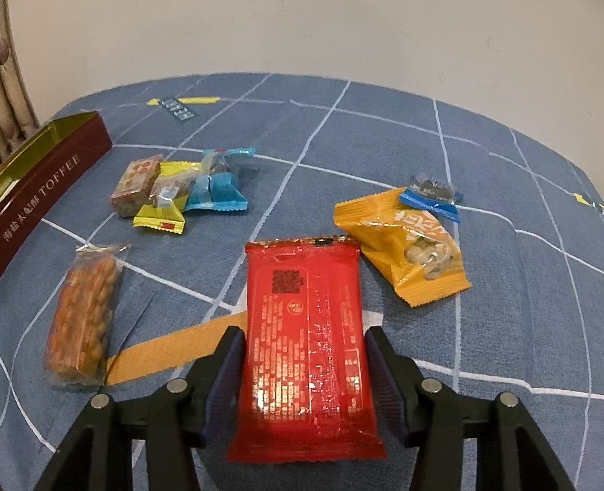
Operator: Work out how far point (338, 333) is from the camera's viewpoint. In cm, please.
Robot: 11.3 centimeters, roughly.
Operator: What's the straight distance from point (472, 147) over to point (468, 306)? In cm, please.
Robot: ~20.6 centimeters
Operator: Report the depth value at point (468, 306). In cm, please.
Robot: I'd estimate 13.2 centimeters.
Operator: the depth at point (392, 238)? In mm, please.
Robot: The depth is 132 millimeters.
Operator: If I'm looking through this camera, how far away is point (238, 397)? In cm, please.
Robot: That's 9.5 centimeters.
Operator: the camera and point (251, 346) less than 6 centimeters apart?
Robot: No.
